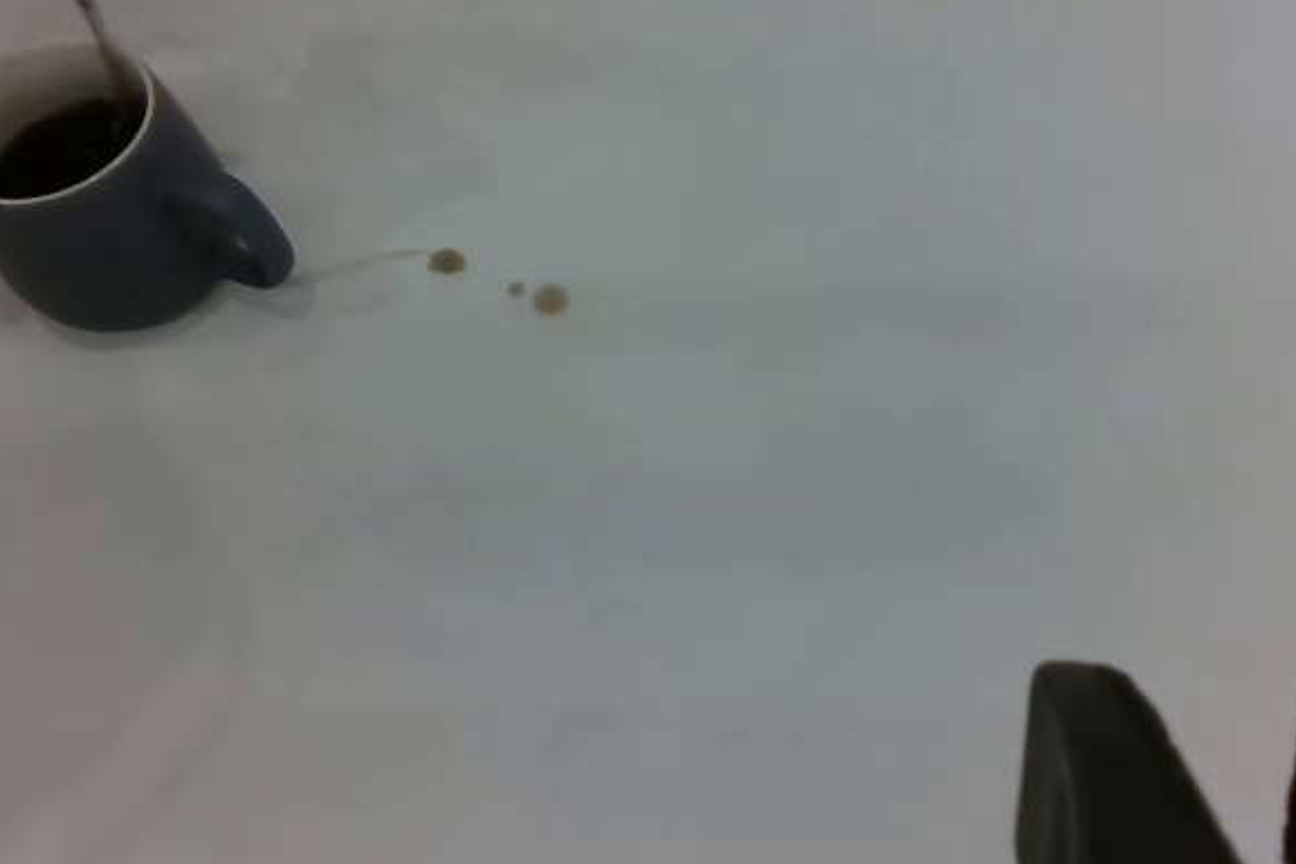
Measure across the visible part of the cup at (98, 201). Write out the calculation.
Physical size ≈ 9.3 cm
Edge pixels: (5, 280), (192, 123)
Apparent size = sqrt((192 - 5)^2 + (280 - 123)^2) = 244 px
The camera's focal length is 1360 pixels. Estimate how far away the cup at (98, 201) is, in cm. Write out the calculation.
Depth = focal length * physical size / apparent size = 1360 * 9.3 / 244 = 51.8 cm
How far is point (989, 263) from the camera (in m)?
0.573
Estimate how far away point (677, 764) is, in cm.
47.0
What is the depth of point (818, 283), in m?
0.569
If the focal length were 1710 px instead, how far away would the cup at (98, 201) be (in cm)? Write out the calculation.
Depth = focal length * physical size / apparent size = 1710 * 9.3 / 244 = 65.2 cm
